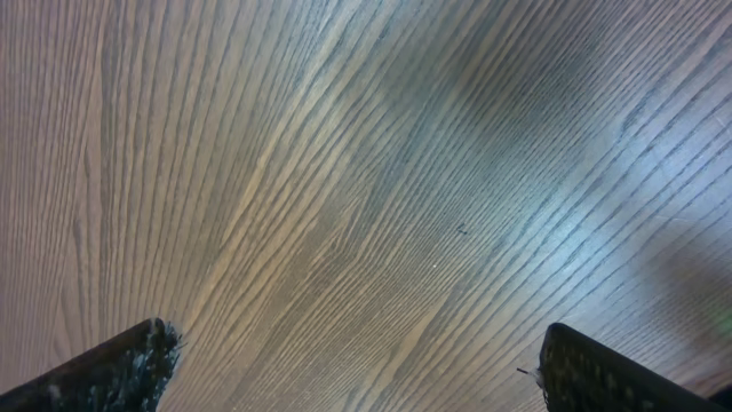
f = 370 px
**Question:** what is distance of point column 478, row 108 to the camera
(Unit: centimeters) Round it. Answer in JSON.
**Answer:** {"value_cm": 21}

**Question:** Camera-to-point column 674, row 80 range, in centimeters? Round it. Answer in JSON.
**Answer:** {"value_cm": 19}

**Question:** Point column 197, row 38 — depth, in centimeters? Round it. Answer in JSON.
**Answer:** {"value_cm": 22}

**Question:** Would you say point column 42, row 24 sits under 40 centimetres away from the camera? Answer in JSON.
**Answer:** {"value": true}

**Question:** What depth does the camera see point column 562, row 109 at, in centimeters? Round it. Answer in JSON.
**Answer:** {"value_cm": 20}

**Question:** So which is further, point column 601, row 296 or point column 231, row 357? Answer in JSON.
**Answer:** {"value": "point column 231, row 357"}

